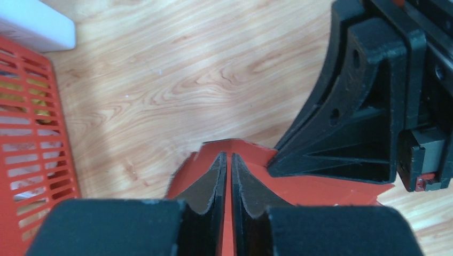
left or right from the gripper to the basket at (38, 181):
Left
tool tip to the basket along axis:
5.2 cm
